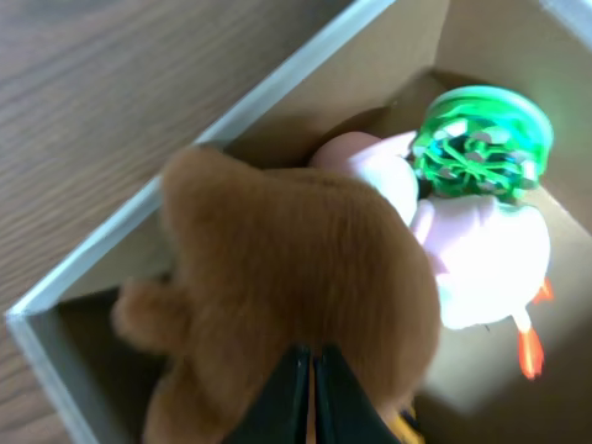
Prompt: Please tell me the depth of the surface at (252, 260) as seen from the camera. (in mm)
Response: That's 111 millimeters.

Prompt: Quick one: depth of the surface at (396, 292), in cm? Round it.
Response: Depth: 11 centimeters.

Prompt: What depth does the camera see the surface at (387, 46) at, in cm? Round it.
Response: 14 centimeters.

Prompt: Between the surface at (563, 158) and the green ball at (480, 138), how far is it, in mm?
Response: I'd say 37 millimeters.

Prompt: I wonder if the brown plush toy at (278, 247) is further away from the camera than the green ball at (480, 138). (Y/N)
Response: N.

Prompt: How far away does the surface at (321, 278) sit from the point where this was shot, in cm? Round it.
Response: Around 11 centimeters.

